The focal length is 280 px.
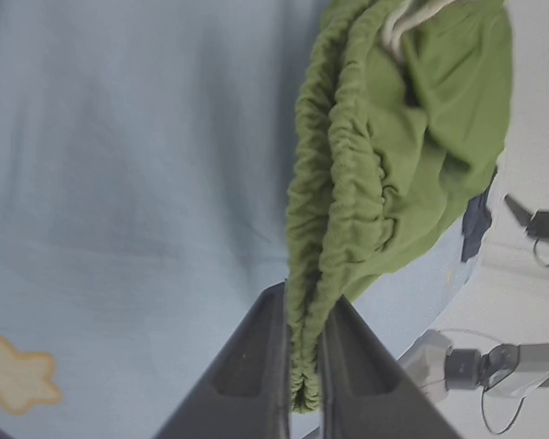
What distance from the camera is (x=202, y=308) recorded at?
0.424 ft

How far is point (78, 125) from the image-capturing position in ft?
0.249

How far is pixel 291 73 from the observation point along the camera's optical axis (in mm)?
125

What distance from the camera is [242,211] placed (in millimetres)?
130

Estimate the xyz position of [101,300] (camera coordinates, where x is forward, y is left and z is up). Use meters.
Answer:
(0.098, 0.063, -0.032)

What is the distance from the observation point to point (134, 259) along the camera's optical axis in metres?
0.102

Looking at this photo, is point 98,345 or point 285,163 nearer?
point 98,345

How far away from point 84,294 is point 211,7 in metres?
0.117

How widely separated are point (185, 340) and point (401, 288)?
26.1 cm

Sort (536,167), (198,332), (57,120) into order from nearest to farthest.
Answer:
(57,120) → (198,332) → (536,167)

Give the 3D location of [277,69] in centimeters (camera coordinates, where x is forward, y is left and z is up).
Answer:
(11.9, -0.1, 7.0)

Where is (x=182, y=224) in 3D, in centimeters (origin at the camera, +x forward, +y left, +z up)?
(11.2, 3.7, -0.3)

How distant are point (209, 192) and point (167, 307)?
0.170 feet

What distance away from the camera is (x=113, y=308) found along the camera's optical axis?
102 millimetres

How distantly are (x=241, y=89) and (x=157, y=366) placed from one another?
0.420 ft

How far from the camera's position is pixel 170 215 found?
0.107m

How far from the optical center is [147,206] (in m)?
0.100

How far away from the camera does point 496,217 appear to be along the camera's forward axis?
30.36 inches

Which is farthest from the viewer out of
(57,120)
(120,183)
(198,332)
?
(198,332)

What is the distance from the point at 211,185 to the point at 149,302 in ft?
0.177

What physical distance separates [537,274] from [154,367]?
3.379 ft

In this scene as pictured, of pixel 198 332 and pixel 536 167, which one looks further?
pixel 536 167

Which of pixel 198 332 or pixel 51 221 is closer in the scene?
pixel 51 221
